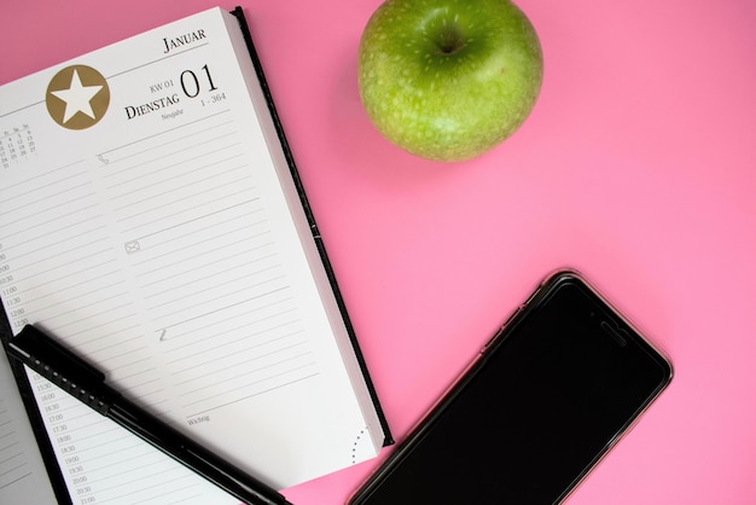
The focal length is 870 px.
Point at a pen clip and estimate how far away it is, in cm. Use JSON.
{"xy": [60, 367], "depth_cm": 37.9}
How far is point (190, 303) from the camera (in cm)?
38.3
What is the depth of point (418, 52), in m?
0.34
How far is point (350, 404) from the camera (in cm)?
38.2
